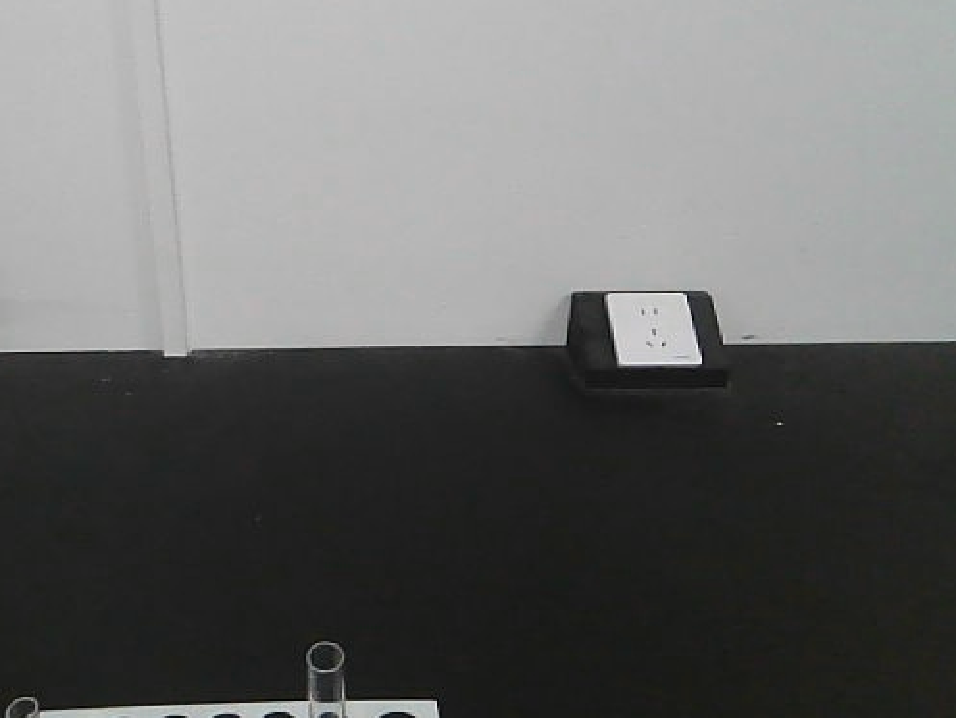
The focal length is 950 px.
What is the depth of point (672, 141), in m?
0.965
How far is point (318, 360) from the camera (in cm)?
102.8
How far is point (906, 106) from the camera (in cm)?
94.9
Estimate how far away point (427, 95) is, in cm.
93.7
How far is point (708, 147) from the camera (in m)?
0.971
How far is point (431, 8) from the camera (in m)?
0.902
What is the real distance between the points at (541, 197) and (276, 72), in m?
0.300
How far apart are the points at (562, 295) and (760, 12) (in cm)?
33.9
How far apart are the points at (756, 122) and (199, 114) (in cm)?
56.4
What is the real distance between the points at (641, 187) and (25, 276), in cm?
65.9
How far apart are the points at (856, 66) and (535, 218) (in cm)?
34.5
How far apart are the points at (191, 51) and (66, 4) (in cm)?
12.5
